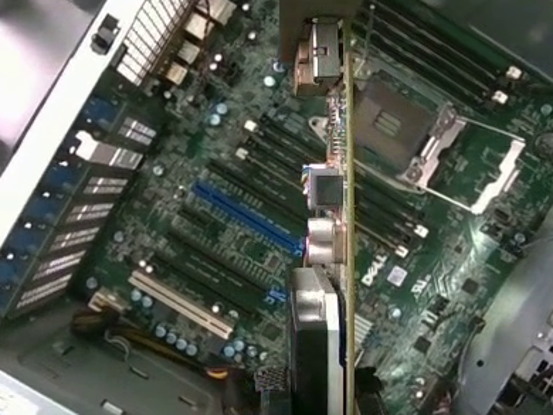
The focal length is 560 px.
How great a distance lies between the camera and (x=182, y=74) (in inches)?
16.14

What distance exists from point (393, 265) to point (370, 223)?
38mm

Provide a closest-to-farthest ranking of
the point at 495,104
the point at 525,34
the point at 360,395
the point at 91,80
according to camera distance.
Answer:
the point at 360,395 → the point at 91,80 → the point at 525,34 → the point at 495,104

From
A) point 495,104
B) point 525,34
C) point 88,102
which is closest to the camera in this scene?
point 88,102

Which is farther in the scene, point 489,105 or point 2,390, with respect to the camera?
point 489,105

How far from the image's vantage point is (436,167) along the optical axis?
0.415 m

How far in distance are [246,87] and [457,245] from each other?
0.203 meters

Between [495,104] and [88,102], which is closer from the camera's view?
[88,102]

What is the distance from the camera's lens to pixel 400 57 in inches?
16.63

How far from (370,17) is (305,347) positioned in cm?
34.5

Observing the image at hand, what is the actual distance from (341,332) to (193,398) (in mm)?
276

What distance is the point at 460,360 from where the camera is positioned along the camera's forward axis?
39.3cm

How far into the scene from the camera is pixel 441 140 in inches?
16.40

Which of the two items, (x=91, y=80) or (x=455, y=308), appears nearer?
(x=91, y=80)

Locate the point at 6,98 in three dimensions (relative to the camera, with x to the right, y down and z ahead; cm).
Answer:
(-21.1, -8.5, 44.1)

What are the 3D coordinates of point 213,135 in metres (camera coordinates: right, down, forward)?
(-0.048, -0.055, 0.426)

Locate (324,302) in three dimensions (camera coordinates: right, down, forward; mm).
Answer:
(12, 23, 135)

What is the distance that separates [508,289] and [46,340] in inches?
13.38

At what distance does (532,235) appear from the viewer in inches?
16.86

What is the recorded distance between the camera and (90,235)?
404mm

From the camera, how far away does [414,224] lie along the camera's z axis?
42.4cm

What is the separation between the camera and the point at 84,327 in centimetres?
36.1

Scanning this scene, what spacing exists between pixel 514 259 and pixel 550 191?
6.0cm
